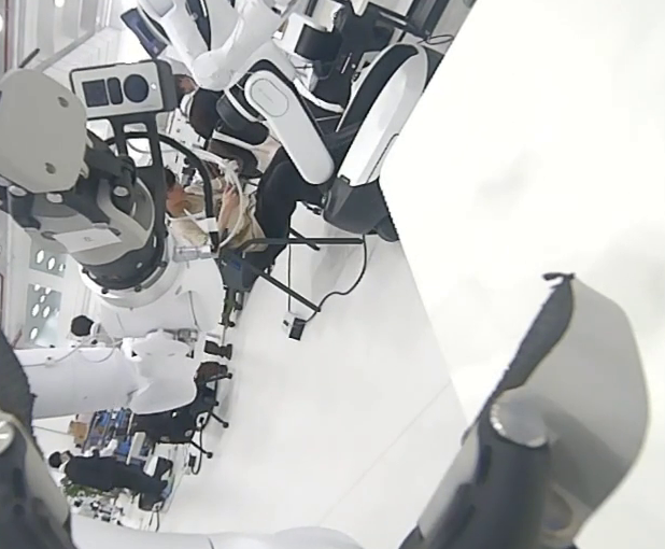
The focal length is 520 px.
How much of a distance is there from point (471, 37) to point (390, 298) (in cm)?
163.4

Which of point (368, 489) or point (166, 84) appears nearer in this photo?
point (166, 84)

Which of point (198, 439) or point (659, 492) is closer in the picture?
point (659, 492)

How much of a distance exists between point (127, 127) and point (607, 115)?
0.314 metres

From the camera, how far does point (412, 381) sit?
1789mm

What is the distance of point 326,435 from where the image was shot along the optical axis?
2388 mm

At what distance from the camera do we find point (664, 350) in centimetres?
24.5

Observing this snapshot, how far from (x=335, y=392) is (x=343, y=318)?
389 mm

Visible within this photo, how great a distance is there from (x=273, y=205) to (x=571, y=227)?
207.1 cm

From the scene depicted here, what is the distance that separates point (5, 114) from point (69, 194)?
51 millimetres

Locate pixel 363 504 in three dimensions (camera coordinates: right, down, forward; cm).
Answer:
(11.6, 89.3, 189.8)

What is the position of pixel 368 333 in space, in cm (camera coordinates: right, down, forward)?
(15.6, 26.5, 224.9)

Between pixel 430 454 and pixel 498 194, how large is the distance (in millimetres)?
1362

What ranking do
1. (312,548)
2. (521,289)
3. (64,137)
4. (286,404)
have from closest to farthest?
(64,137)
(521,289)
(312,548)
(286,404)

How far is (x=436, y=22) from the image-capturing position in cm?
222.3

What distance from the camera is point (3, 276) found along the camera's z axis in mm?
5412

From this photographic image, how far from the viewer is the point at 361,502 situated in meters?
1.916

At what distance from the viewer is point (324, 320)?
111.61 inches

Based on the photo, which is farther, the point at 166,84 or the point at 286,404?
the point at 286,404

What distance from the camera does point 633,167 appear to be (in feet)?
0.962

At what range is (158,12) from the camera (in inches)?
54.88

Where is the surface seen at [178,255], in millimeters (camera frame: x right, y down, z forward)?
(-115, -15, 353)

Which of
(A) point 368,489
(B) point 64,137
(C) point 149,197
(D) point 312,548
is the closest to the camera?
(B) point 64,137
